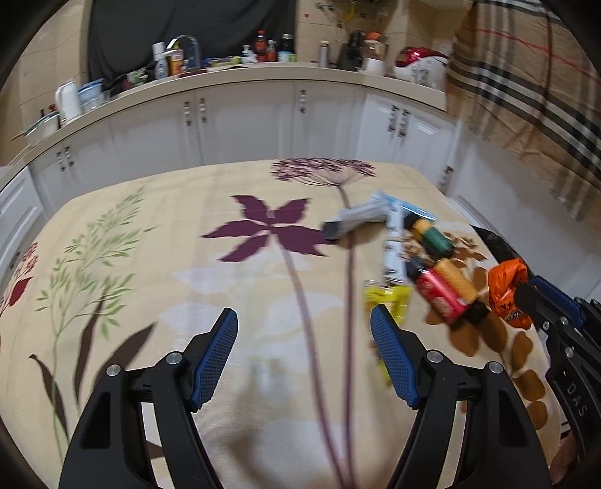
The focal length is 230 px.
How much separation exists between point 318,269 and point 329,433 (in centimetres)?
13.4

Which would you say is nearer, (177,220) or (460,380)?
(460,380)

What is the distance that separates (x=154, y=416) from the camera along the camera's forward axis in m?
0.10

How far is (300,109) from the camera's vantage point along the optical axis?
0.91m

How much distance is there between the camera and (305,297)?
180mm

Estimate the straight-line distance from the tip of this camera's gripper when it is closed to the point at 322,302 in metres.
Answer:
0.05

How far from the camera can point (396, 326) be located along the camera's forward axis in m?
0.09

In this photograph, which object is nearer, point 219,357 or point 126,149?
point 219,357

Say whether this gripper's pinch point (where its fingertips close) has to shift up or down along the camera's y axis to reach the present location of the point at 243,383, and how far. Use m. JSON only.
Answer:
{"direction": "down", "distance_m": 0.050}

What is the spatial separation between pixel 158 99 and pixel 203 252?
3.108ft

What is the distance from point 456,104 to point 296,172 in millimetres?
513

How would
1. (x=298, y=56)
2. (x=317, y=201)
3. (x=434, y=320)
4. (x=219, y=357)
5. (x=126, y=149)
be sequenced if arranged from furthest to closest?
(x=298, y=56) → (x=126, y=149) → (x=317, y=201) → (x=434, y=320) → (x=219, y=357)

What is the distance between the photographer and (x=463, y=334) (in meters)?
0.15

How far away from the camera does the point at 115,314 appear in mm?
149

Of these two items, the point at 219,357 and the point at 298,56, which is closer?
the point at 219,357

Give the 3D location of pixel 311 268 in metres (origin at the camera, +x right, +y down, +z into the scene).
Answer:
(0.007, 0.014, 0.202)

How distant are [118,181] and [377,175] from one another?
118.4 cm

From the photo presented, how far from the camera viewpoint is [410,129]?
707 millimetres

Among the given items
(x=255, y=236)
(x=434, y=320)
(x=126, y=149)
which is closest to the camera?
(x=434, y=320)

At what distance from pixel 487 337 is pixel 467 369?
0.14m

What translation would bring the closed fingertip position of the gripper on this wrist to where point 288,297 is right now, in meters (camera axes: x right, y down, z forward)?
(-0.012, 0.001, 0.049)

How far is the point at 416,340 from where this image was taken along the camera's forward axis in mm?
84

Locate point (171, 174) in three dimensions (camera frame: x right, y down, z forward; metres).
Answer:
(-0.227, -0.132, 0.331)

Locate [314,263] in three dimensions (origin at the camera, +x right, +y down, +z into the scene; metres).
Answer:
(0.010, 0.010, 0.206)

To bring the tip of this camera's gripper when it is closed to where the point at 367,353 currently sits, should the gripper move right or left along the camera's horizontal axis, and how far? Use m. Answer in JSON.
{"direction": "right", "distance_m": 0.046}

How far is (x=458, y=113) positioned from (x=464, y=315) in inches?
22.95

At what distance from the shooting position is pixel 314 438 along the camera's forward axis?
0.348ft
